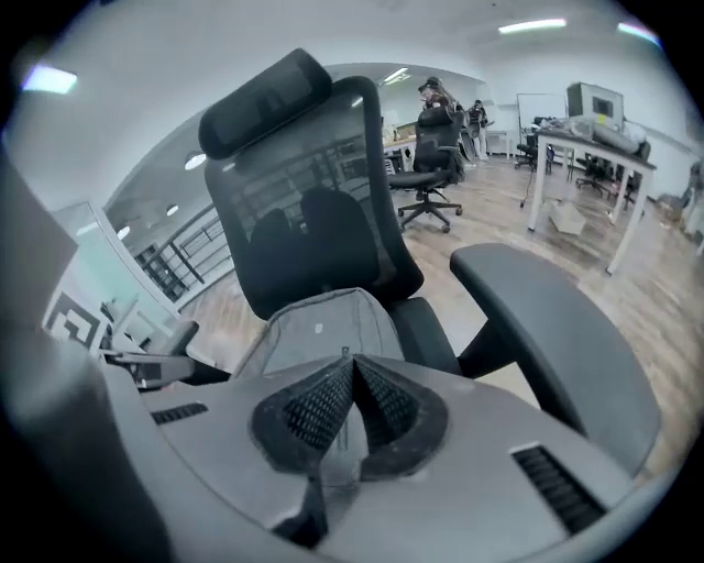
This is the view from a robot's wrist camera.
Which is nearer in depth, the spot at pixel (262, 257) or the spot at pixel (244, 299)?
spot at pixel (262, 257)
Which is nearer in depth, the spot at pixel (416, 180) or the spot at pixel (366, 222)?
spot at pixel (366, 222)
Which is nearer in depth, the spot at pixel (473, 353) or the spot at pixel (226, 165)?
spot at pixel (473, 353)
